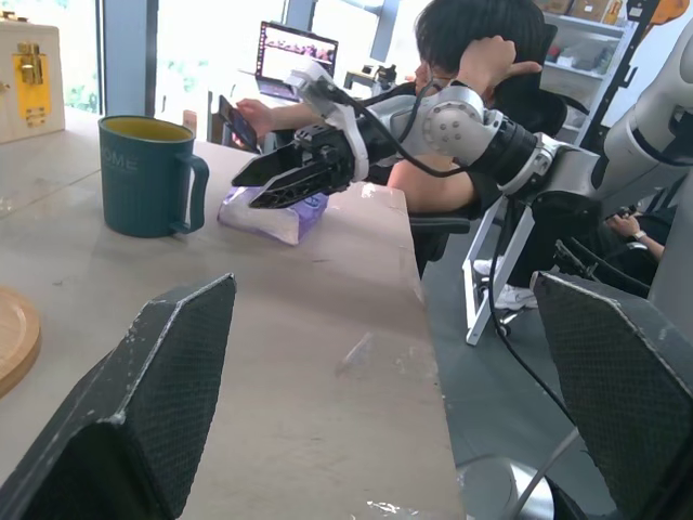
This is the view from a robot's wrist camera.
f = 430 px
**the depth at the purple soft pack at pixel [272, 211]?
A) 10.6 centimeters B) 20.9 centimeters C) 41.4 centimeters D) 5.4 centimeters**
C

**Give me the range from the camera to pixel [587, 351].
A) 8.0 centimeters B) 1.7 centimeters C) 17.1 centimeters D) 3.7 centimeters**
A

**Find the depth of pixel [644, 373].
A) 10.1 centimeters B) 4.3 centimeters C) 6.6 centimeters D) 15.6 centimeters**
C

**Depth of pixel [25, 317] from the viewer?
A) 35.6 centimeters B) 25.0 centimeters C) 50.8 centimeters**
B

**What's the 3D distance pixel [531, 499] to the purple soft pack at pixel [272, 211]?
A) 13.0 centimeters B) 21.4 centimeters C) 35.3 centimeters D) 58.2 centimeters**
C

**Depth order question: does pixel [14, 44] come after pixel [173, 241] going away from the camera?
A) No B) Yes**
B

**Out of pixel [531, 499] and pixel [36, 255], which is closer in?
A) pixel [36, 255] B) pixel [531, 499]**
A

